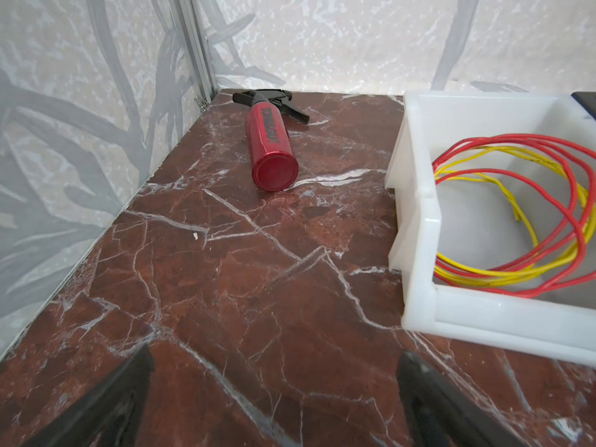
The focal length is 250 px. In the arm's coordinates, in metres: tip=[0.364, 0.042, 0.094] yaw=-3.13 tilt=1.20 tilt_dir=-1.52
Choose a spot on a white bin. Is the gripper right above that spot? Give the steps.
White bin: at (563, 311)
Going straight down, the gripper lands at: (284, 406)
Offset right in the image ≈ 0.154 m
Offset up in the image ≈ 0.030 m
Image right, in the arm's axes = (cos(yaw), sin(yaw)) = (cos(-3.13), sin(-3.13)) = (-1.000, -0.012)
Image up, in the arm's axes = (-sin(yaw), cos(yaw)) = (0.012, -1.000)
Move = offset right × image right + offset up × image up = 0.154 × (-1.000, -0.012) + 0.030 × (0.012, -1.000) = (-0.154, -0.032) m
Goal = tip + move = (0.364, 0.042) + (-0.154, -0.032) = (0.210, 0.010) m
Length of the move = √((-0.154)² + (-0.032)²) = 0.157 m
Lined up (within 0.02 m)? 0.157 ≥ 0.02, so no
